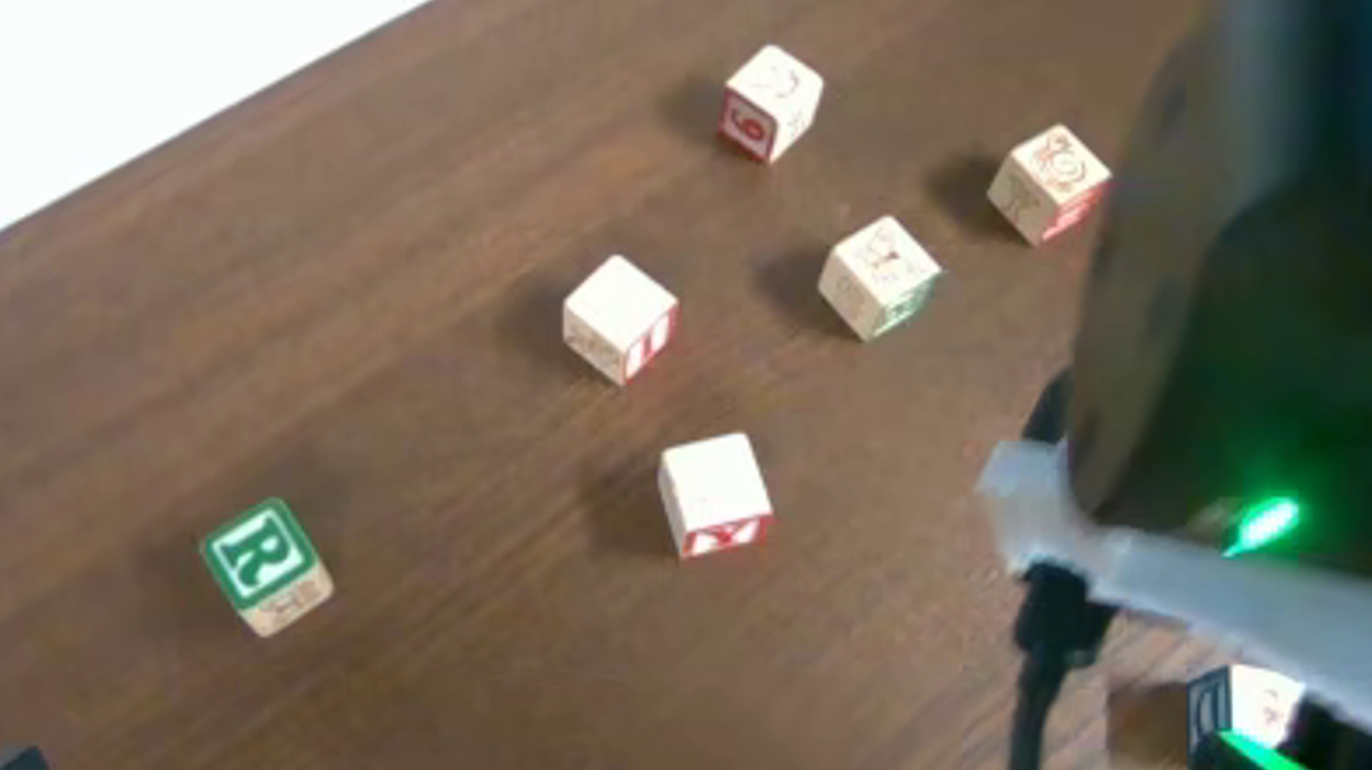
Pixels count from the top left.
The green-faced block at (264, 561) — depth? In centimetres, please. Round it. 37cm
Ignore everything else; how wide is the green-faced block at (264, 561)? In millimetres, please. 31mm
